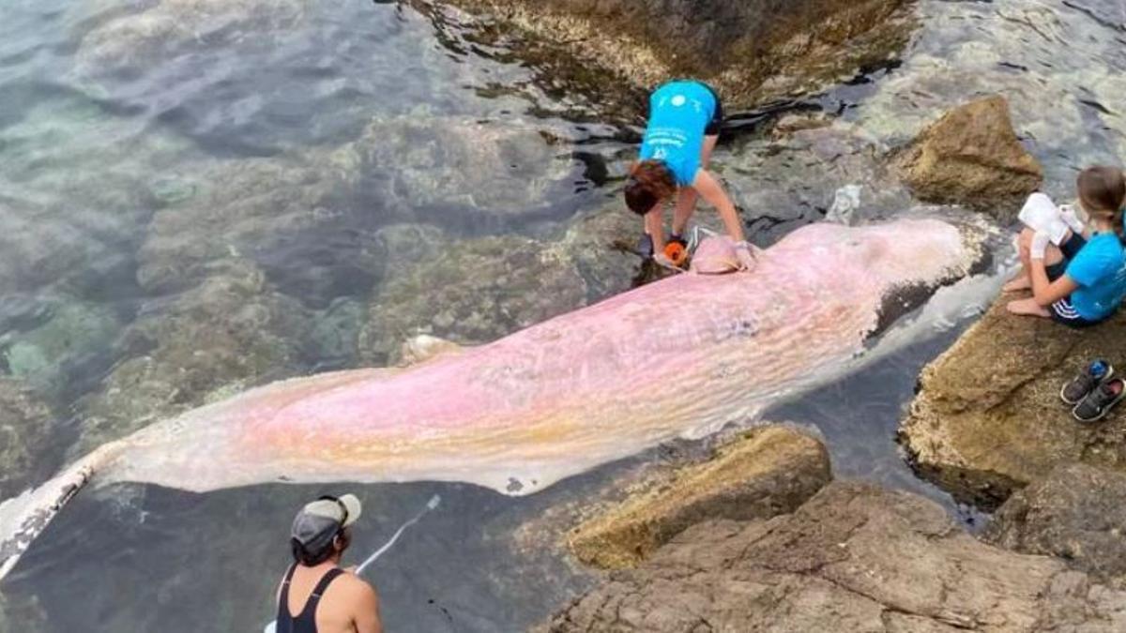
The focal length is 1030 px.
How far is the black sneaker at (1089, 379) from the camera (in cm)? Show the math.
Opposite edges: (1061, 400), (1109, 362)
Physical span across the line of sight ≈ 36.2 cm
Span in the image = √((1109 − 1061)² + (400 − 362)²) = 61 px
Distance from the camera = focal length × physical span ÷ span in the image = 1030 × 36.2 ÷ 61 = 611.2 cm
